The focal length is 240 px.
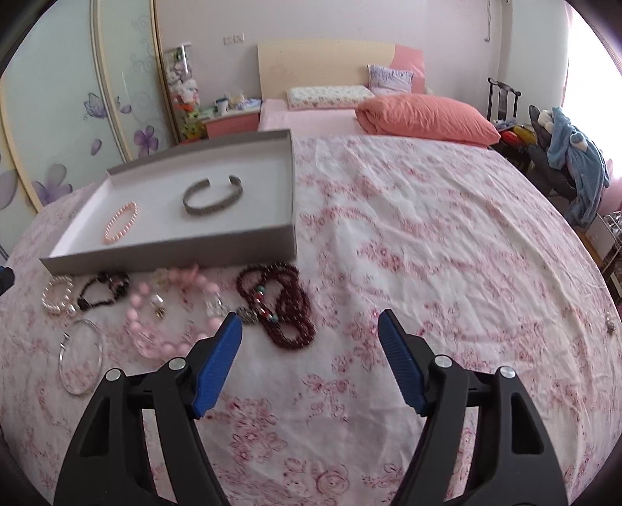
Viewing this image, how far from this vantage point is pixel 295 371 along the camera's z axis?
0.123m

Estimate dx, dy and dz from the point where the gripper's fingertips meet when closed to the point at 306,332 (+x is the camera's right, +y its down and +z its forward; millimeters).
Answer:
(-3, 11, 8)

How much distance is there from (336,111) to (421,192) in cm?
145.7

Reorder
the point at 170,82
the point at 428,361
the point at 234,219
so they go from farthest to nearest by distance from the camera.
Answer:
the point at 170,82, the point at 234,219, the point at 428,361

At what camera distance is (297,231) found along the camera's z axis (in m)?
0.200

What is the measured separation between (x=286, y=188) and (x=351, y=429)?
217mm

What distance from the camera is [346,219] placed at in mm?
207

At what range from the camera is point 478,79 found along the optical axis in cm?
160.0

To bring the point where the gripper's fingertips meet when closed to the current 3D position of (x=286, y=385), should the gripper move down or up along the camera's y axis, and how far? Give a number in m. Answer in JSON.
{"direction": "down", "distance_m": 0.036}

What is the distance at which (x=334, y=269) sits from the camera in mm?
171

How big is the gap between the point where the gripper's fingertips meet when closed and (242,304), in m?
0.052

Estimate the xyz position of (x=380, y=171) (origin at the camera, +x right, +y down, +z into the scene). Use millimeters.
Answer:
(84, -97, 268)

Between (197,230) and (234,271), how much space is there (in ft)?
0.219

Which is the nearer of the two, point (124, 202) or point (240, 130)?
point (124, 202)

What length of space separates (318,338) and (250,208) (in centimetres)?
14.2

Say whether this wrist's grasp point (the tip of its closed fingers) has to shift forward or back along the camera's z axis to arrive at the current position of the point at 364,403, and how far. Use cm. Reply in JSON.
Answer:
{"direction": "back", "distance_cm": 2.2}

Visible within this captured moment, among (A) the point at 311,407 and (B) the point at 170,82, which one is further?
(B) the point at 170,82

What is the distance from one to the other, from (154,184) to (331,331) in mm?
307

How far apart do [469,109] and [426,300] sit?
1.317 meters

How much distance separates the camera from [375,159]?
29.2 centimetres

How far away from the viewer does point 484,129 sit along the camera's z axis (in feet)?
2.778

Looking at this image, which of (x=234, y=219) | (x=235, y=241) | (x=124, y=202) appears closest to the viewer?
(x=235, y=241)

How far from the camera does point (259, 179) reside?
0.849ft

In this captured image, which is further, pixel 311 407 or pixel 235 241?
pixel 235 241

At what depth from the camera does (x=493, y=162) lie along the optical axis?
12.68 inches

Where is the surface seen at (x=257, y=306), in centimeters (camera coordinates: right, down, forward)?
(-3.3, 3.4, 14.7)

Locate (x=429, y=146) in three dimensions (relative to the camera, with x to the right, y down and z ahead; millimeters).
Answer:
(199, -178, 337)
